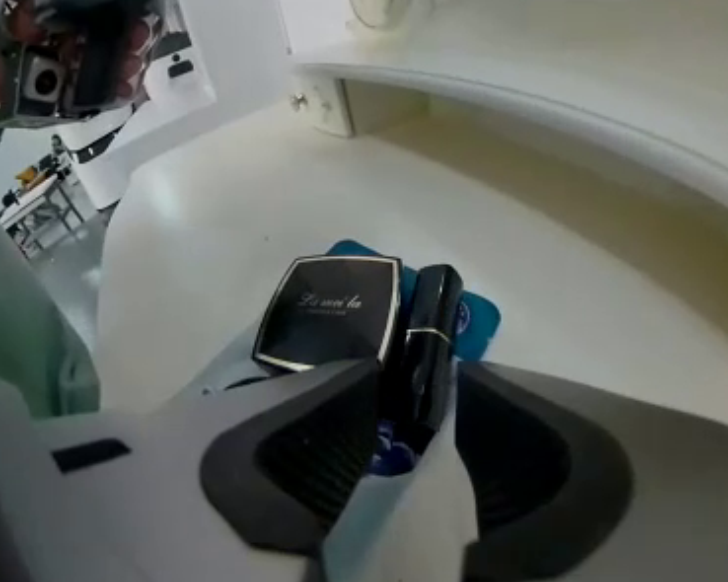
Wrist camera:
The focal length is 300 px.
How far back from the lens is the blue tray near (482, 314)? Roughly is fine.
Seen from the camera, the blue tray near (482, 314) lies at a depth of 145 mm.
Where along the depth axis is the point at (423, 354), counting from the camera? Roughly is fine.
The point at (423, 354) is at a depth of 131 mm.
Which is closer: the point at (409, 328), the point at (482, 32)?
For the point at (409, 328) versus the point at (482, 32), closer to the camera is the point at (409, 328).
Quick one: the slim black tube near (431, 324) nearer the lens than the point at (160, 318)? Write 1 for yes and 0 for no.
1
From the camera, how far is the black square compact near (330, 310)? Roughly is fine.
Along the camera's viewing axis, the black square compact near (330, 310) is 144 mm out.
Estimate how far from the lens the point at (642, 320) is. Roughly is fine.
Looking through the camera, the point at (642, 320) is about 117 mm away.
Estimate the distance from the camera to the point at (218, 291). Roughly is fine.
The depth of the point at (218, 291) is 200 mm.
